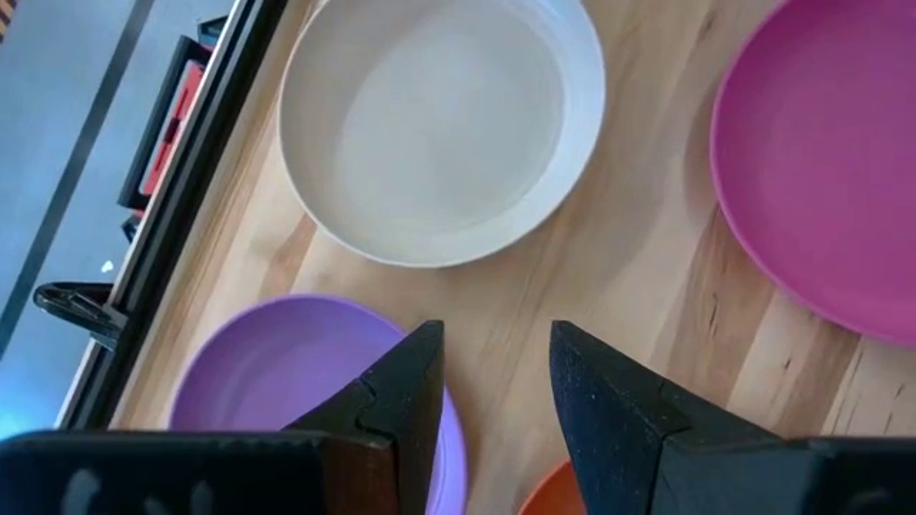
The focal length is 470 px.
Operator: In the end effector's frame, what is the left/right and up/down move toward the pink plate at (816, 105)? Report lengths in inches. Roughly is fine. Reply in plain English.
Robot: To line the gripper up with the pink plate at (816, 105) in its own frame, it should move 7 in to the right and 2 in up.
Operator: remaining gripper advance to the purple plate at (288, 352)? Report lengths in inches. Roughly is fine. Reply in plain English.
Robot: Depth-wise, along the approach, the purple plate at (288, 352) lies in front of the fingers by 6 in.
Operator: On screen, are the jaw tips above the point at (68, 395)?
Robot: Yes.
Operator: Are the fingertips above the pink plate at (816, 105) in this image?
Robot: No.
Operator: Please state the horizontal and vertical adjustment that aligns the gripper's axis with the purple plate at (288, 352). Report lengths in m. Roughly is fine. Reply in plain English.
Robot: Aligning the claw with the purple plate at (288, 352) in the end effector's frame takes 0.12 m to the left and 0.10 m down.
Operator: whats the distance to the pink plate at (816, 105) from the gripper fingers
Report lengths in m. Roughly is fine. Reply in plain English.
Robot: The straight-line distance between the gripper tips and the pink plate at (816, 105) is 0.25 m.
